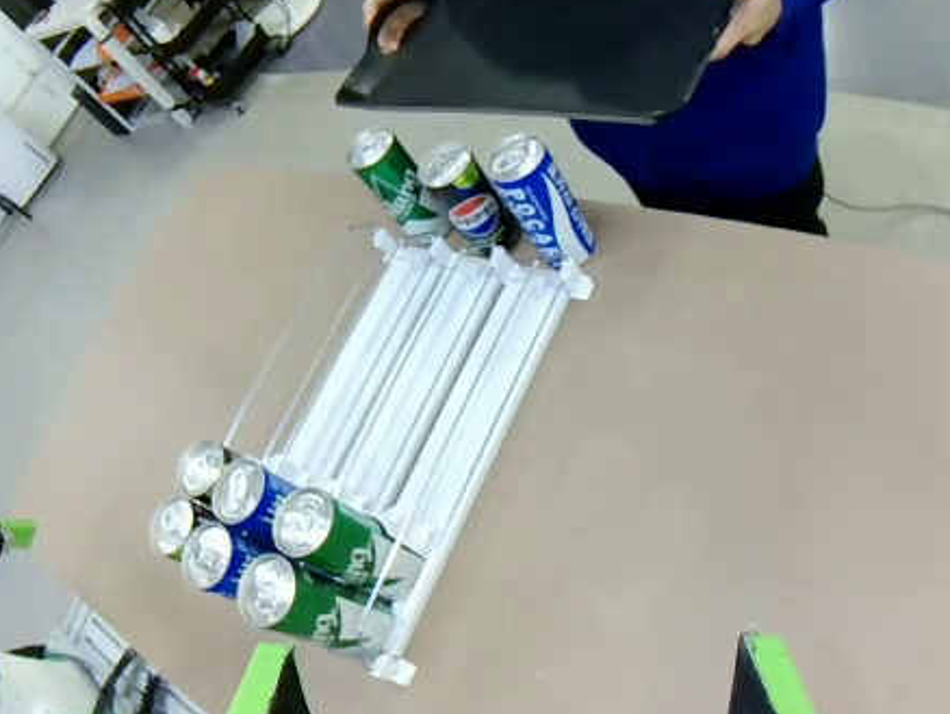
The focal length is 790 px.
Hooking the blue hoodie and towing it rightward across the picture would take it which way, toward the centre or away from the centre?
Away from the centre
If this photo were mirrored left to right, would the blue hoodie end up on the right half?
No
